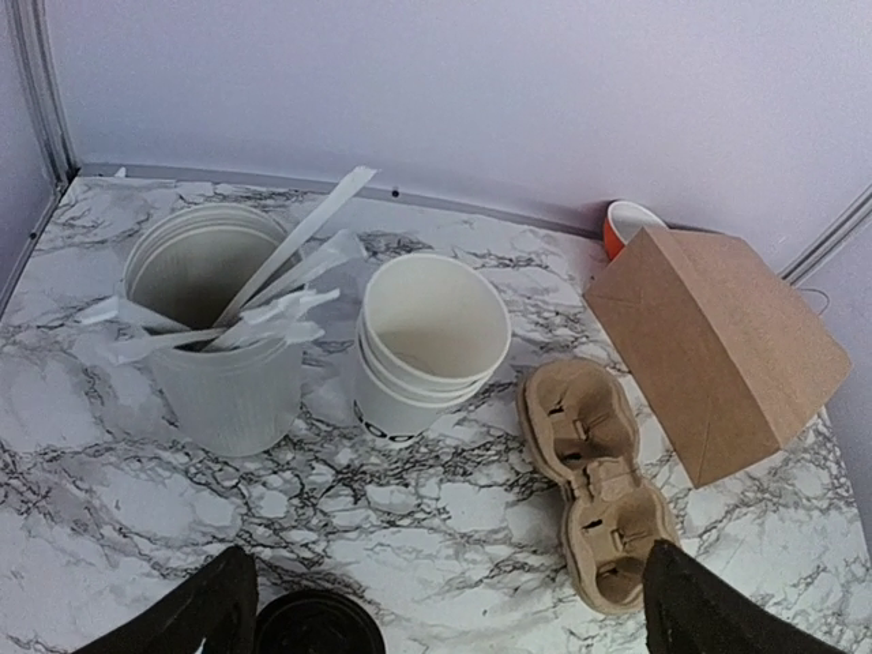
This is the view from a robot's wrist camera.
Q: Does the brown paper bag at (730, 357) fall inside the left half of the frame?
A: No.
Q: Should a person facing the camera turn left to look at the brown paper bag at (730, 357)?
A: Yes.
